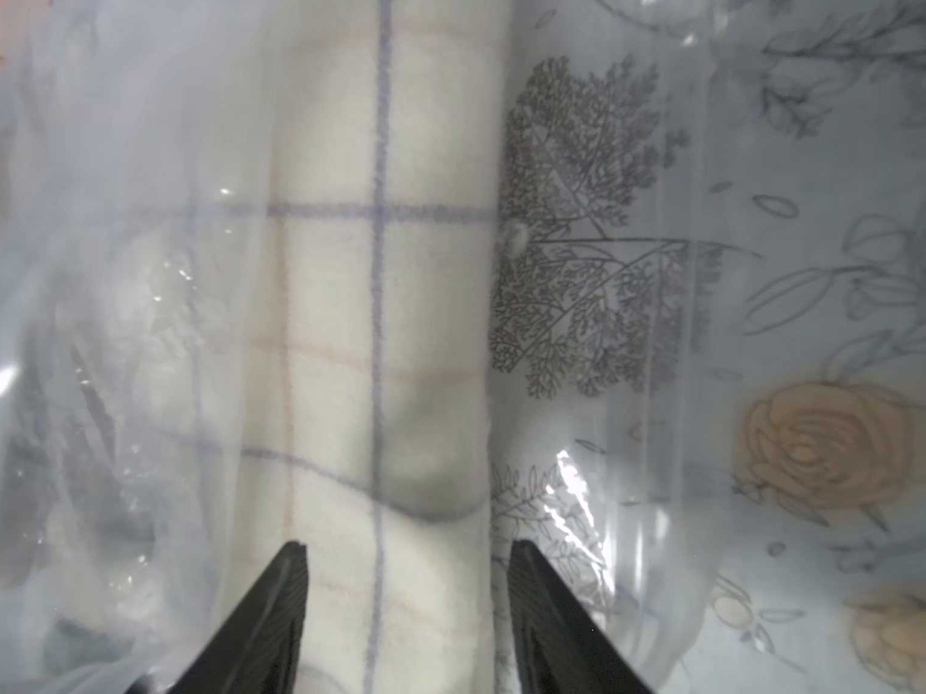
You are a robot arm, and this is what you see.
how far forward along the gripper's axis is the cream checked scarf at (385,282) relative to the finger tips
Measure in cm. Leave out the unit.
3.1
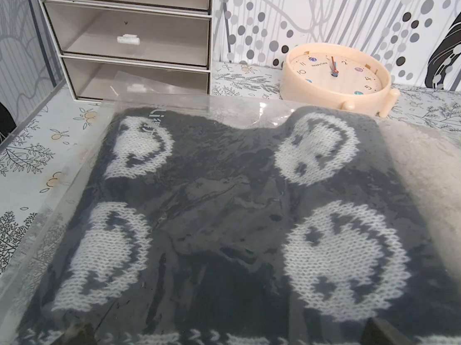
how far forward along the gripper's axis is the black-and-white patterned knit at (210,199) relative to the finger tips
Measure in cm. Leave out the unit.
8.9
